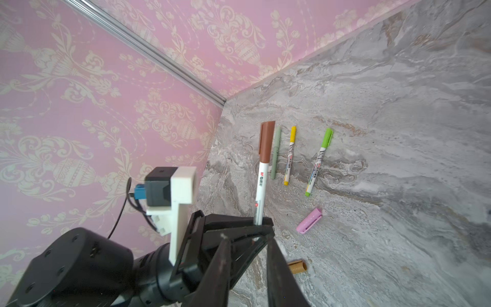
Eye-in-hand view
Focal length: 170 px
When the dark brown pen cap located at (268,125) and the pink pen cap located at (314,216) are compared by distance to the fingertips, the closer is the dark brown pen cap.
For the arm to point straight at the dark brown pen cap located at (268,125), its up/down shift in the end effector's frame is 2.9 cm up.
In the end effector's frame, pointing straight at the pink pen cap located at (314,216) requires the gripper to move down.
